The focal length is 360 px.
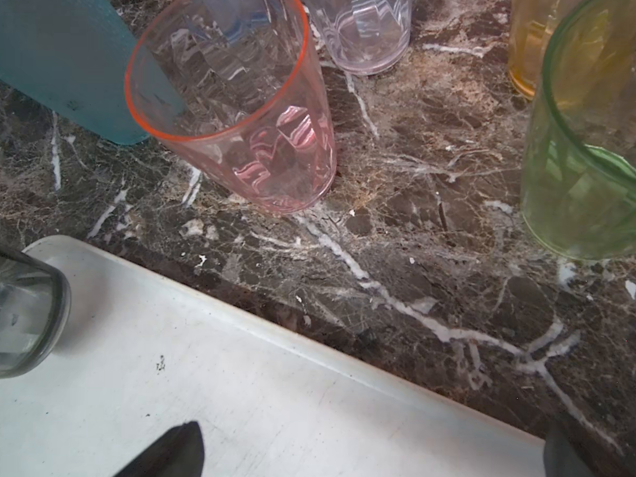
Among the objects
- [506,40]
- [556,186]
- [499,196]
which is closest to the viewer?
[556,186]

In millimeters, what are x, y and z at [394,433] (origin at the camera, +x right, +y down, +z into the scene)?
(37, 88, 167)

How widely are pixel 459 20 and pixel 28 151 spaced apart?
0.347m

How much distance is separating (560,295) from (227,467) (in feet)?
0.617

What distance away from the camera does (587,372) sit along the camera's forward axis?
5.95 inches

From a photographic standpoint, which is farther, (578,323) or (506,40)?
(506,40)

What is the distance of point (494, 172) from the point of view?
0.646ft

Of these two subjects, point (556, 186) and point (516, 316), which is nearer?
point (556, 186)

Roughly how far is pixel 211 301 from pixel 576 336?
0.631 feet

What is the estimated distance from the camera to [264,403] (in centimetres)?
19.3

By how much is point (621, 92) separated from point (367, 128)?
13.9cm

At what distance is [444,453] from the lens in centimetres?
15.7

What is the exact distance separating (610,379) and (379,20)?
221 millimetres

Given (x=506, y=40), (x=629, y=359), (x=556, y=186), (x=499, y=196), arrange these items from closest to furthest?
1. (x=556, y=186)
2. (x=629, y=359)
3. (x=499, y=196)
4. (x=506, y=40)

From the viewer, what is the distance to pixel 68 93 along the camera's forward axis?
0.238m

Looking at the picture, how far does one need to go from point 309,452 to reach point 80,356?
15.3 centimetres

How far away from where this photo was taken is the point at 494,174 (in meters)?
0.197

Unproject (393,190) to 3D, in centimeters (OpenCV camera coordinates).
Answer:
(4.7, -2.7, 21.4)

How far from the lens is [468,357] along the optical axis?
0.559 feet

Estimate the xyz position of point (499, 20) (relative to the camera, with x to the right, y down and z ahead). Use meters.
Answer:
(0.126, -0.141, 0.231)

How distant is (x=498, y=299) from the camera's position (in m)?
0.174

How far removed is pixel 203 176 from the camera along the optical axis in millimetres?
261

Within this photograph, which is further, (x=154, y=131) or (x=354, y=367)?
(x=354, y=367)
